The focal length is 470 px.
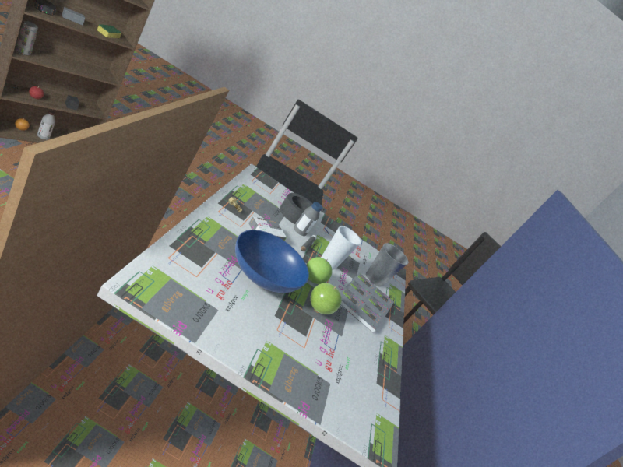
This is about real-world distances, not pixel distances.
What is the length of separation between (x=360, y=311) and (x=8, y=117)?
2.27 meters

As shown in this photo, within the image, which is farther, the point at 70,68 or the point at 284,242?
the point at 70,68

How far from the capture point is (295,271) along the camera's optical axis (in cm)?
116.7

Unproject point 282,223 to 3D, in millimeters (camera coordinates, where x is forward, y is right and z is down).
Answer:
(1380, -86, -29)

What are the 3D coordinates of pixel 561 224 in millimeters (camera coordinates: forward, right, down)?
(1281, 688, -25)

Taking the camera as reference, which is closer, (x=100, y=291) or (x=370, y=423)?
(x=100, y=291)

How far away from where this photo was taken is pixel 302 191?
272.7 cm

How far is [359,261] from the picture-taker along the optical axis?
1.47 m

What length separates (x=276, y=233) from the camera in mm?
1264

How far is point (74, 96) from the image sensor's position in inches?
101.17

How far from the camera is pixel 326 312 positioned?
1.11 metres

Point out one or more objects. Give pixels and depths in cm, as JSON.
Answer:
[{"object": "cup", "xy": [386, 265], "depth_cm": 136.2}, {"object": "book", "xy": [365, 302], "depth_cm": 127.3}, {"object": "bottle", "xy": [307, 219], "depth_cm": 136.1}]

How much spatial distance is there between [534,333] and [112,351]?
1464 millimetres

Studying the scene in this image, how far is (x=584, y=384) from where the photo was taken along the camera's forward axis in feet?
2.86

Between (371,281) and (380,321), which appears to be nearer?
(380,321)

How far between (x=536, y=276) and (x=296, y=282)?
642mm

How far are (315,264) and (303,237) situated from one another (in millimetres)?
206

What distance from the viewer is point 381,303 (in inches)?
51.85
